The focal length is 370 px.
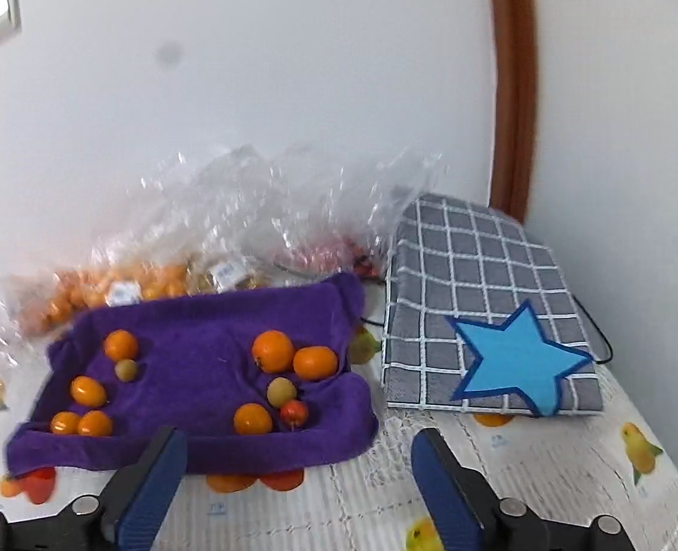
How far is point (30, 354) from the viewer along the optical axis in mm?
369

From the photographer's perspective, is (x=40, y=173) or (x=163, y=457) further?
(x=40, y=173)

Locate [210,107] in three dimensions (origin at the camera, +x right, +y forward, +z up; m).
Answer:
(-0.179, 0.475, 0.254)

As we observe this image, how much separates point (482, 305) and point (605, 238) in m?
0.253

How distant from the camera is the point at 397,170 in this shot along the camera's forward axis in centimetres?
46.2

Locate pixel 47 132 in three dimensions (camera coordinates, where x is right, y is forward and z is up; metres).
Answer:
(-0.436, 0.404, 0.249)

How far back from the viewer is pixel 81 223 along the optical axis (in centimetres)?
48.9

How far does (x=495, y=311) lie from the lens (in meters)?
0.394

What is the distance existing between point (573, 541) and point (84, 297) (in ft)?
1.980

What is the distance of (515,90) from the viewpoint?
1.715 ft

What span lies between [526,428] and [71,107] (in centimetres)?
70.9

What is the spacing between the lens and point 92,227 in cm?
49.8

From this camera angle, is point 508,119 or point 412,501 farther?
point 508,119

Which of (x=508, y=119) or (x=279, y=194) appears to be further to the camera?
(x=508, y=119)

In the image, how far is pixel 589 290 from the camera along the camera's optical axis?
48.0cm

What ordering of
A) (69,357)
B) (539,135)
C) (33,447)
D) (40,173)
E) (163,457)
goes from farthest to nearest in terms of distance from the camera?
(539,135), (40,173), (69,357), (33,447), (163,457)

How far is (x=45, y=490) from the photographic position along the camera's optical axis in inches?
8.55

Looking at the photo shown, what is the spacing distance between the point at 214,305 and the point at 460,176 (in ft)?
1.571

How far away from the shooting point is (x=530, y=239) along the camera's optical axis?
478 mm

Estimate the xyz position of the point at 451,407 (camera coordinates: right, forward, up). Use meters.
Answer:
(0.103, 0.300, -0.113)

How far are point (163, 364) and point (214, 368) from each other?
6.4cm

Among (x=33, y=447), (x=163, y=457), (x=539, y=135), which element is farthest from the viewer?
(x=539, y=135)

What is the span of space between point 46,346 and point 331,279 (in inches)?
16.54
